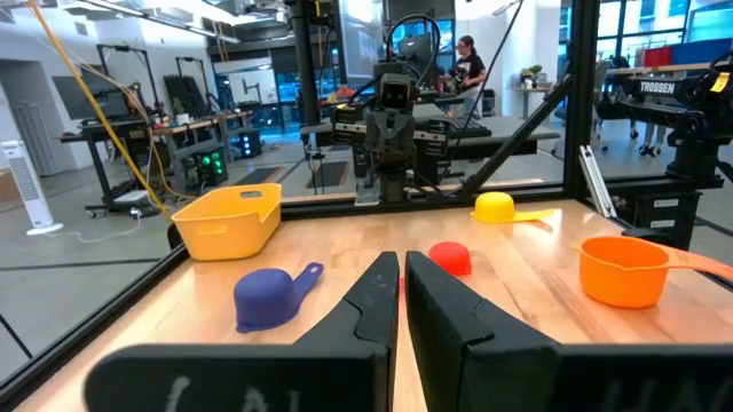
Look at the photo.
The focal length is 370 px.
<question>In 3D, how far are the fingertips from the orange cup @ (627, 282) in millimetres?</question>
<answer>about 372 millimetres</answer>
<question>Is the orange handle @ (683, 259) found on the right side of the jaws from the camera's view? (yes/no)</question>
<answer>yes</answer>
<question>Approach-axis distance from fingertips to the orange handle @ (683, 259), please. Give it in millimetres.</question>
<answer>about 242 millimetres</answer>
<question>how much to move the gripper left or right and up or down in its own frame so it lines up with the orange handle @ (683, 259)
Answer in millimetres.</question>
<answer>right: 311 millimetres / down: 121 millimetres</answer>
